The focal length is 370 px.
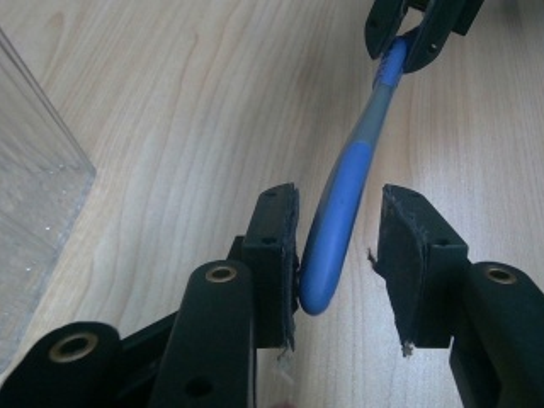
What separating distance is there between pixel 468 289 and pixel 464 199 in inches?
5.06

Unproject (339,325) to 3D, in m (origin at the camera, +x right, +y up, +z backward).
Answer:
(0.028, -0.051, -0.153)

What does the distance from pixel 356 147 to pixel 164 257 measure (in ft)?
0.359

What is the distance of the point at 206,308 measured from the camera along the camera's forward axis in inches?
2.60

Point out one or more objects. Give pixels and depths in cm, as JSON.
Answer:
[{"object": "toothbrush", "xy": [344, 204], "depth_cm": 8.5}]

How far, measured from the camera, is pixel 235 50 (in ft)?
0.772

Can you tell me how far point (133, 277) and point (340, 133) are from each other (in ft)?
0.414

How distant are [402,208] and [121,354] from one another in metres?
0.066

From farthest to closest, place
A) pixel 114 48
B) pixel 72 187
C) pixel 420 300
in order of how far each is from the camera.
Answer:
1. pixel 114 48
2. pixel 72 187
3. pixel 420 300

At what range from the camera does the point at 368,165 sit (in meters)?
0.095

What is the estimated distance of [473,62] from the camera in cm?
22.6

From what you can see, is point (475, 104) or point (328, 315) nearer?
point (328, 315)

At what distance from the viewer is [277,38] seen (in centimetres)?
24.0

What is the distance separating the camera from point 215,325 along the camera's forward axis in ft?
0.203

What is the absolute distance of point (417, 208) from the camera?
87 millimetres

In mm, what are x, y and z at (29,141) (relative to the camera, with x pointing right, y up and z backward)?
(-90, 23, -145)

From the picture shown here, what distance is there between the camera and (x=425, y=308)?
7.5 centimetres

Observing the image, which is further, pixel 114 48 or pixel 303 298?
pixel 114 48
